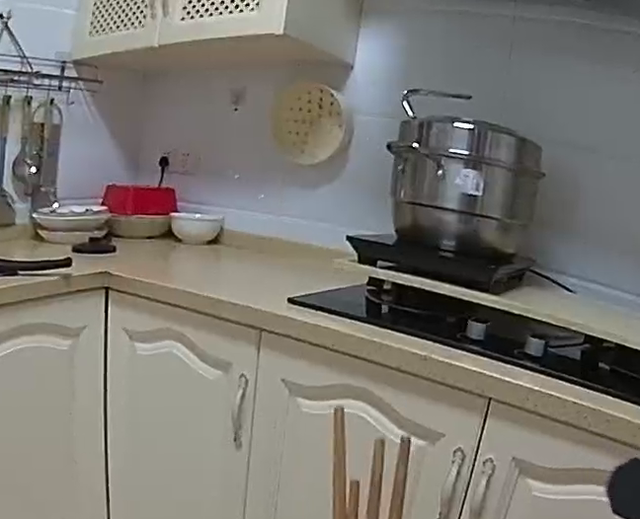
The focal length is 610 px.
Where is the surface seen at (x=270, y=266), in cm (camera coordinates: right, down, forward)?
(-11.6, 1.6, 143.5)

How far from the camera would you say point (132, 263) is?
132.2 cm

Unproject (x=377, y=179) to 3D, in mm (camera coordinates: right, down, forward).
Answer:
(144, -207, 1532)

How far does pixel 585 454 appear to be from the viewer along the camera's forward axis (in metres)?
0.75

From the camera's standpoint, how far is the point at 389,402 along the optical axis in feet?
2.99

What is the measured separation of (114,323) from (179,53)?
30.70 inches

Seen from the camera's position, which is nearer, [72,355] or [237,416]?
[237,416]

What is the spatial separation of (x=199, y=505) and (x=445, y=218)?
2.436ft

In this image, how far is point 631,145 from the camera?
3.972ft

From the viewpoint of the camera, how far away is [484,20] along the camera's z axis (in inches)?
53.62

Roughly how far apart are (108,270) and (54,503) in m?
0.52

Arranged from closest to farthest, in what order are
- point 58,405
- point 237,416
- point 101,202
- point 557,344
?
point 557,344 → point 237,416 → point 58,405 → point 101,202

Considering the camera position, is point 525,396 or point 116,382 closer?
point 525,396

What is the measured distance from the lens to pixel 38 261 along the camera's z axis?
44.57 inches

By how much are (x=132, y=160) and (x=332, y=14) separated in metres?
0.86

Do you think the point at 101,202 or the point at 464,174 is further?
the point at 101,202

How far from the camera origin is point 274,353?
101.9 centimetres

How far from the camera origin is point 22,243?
1449 millimetres

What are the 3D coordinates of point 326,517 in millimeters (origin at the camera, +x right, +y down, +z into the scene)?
(13, 441, 979)

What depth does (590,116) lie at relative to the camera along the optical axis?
1.25m

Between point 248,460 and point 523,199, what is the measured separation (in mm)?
701

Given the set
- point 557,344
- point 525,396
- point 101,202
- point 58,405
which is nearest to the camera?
point 525,396

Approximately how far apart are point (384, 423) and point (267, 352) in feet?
0.79
